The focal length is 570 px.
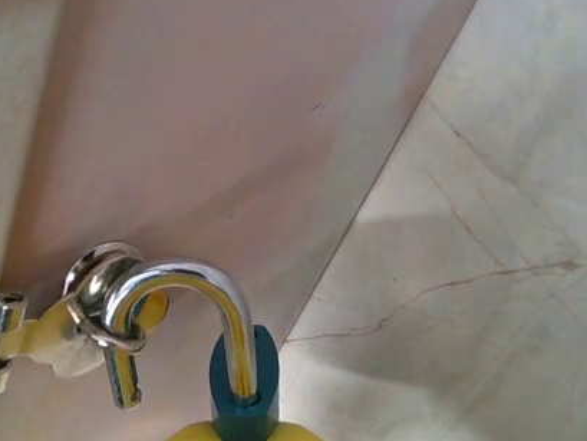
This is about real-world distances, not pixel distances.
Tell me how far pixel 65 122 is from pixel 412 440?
8.6 cm

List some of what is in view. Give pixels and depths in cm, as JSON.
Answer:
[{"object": "small padlock", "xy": [244, 397], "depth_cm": 8.3}]

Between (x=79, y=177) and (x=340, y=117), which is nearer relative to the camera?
(x=79, y=177)

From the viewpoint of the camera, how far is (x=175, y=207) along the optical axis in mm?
76

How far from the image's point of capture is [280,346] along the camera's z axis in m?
0.130

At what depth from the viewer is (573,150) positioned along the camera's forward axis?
3.58 inches

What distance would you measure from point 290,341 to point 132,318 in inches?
2.44

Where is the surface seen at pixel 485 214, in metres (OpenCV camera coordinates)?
(0.032, -0.001, 0.100)

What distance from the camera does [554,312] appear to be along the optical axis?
0.302ft

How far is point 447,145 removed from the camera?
10.4cm

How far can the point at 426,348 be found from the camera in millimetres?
106

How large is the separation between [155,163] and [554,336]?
0.221ft

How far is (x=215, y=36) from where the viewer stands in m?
0.065

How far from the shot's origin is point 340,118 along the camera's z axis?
0.089m

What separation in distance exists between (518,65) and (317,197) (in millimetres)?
39

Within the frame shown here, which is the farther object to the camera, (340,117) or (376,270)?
(376,270)

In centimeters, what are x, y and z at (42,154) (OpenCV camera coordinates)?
(-2.7, -0.7, 5.9)

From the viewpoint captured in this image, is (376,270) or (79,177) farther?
(376,270)
